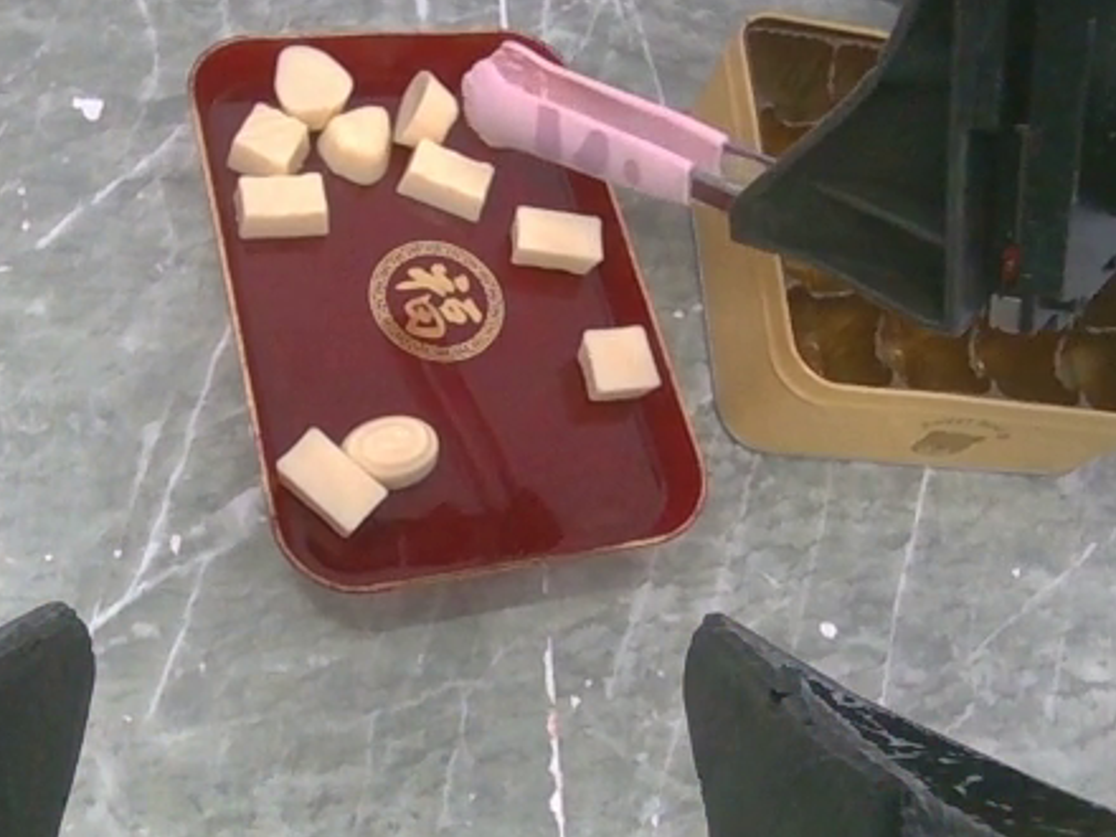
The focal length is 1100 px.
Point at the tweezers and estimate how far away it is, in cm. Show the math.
Position in the image: (546, 112)
Edge pixels: (592, 176), (627, 94)
Apparent span = sqrt((627 - 592)**2 + (176 - 94)**2) = 89 px
True span ~ 2.6 cm
Distance from the camera = focal length * true span / apparent span = 1100 * 2.6 / 89 = 32.1 cm
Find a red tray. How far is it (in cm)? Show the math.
Position in the image: (569, 478)
Edge pixels: (233, 331), (630, 256)
Apparent span = sqrt((630 - 233)**2 + (331 - 256)**2) = 404 px
True span ~ 16.7 cm
Distance from the camera = focal length * true span / apparent span = 1100 * 16.7 / 404 = 45.5 cm
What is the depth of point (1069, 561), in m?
0.470
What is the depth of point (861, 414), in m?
0.423
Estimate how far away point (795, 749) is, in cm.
10.4
